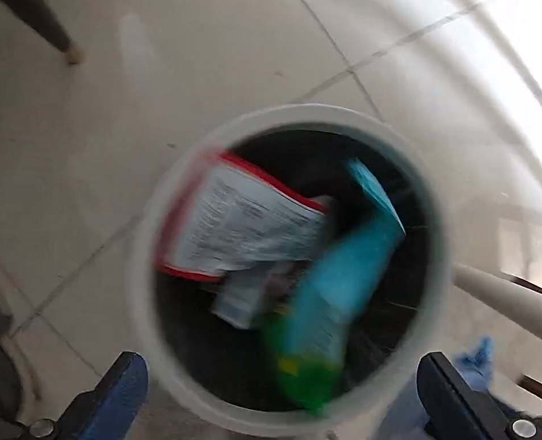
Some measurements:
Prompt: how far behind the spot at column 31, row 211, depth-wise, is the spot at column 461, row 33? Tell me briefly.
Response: 130mm more distance.

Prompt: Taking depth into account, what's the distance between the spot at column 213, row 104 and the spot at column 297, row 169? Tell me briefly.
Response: roughly 225mm

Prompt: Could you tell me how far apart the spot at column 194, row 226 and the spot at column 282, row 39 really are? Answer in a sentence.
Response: They're about 374mm apart.

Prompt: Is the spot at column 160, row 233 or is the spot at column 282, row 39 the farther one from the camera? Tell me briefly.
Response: the spot at column 282, row 39

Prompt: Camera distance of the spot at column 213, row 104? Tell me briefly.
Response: Close to 473mm.

